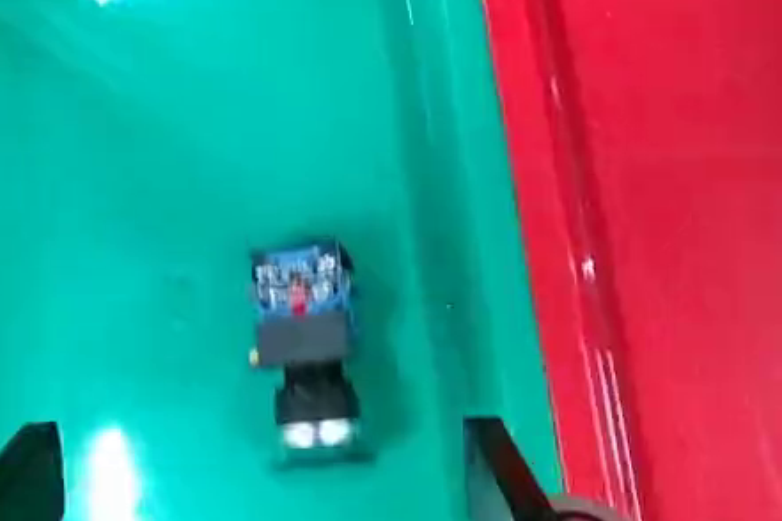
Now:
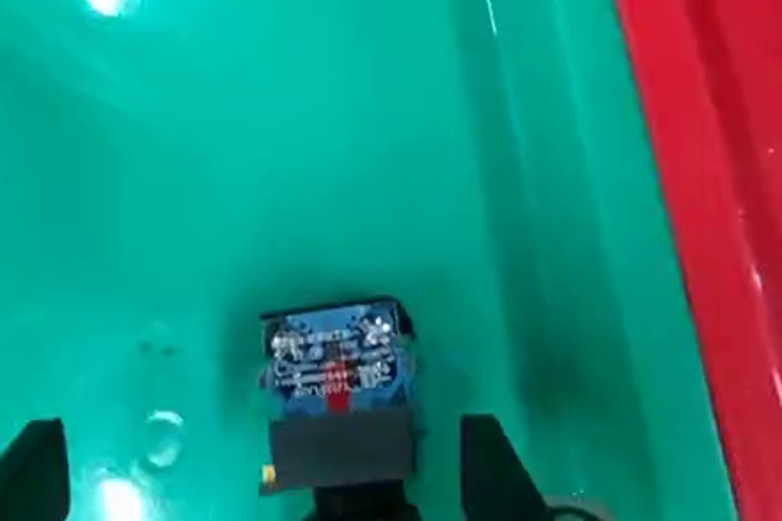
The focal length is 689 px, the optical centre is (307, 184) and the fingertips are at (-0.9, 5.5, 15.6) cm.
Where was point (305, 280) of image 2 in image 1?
[279, 224]
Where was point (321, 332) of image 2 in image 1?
[289, 263]
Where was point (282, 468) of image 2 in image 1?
[263, 355]
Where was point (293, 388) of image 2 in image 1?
[270, 301]
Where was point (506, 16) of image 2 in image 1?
[422, 43]
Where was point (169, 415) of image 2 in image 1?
[187, 320]
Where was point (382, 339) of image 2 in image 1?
[328, 268]
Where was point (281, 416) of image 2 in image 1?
[262, 320]
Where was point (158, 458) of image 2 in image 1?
[180, 349]
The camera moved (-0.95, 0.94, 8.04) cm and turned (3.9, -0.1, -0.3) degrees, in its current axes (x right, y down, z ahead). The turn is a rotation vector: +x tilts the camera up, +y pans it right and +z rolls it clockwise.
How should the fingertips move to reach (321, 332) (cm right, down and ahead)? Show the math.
Match in image 1: (289, 263)
Lens distortion: small
Corrected for the turn = (289, 263) rotated by (-3.9, 0.1, 0.3) degrees = (289, 311)
Disparity in x = 289 - 321 = -32 px
Pixels from centre = 289 - 307 = -18 px
Depth = (focal length * move right - pixels from centre * move ahead) / disparity = (689 * (-0.95) - (-18) * 8.04) / (-32) = (-654.55 - (-144.72)) / (-32) = -509.83 / (-32) = 15.9 cm
Right of the camera = (x - centre x) * depth / focal length = (321 - 307) * 15.9 / 689 = 0.3 cm
Down from the camera = (y - centre y) * depth / focal length = (332 - 184) * 15.9 / 689 = 3.4 cm
Offset = (right, down, depth) - fingertips = (0.3, 3.4, 15.9) - (-0.9, 5.5, 15.6) = (1.2, -2.1, 0.3) cm
If I closed now, would that point be between the fingertips? no
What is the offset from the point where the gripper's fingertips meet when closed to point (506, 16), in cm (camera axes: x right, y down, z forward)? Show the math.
Match in image 1: (422, 43)
Lens distortion: small
Corrected for the turn = (422, 43) rotated by (-3.9, 0.1, 0.3) degrees = (423, 92)
Disparity in x = 423 - 506 = -83 px
Pixels from centre = 423 - 307 = 116 px
Depth = (focal length * move right - pixels from centre * move ahead) / disparity = (689 * (-0.95) - 116 * 8.04) / (-83) = (-654.55 - 932.64) / (-83) = -1587.19 / (-83) = 19.1 cm
Right of the camera = (x - centre x) * depth / focal length = (506 - 307) * 19.1 / 689 = 5.5 cm
Down from the camera = (y - centre y) * depth / focal length = (16 - 184) * 19.1 / 689 = -4.7 cm
Offset = (right, down, depth) - fingertips = (5.5, -4.7, 19.1) - (-0.9, 5.5, 15.6) = (6.4, -10.2, 3.5) cm
If I closed now, would that point be between the fingertips? no
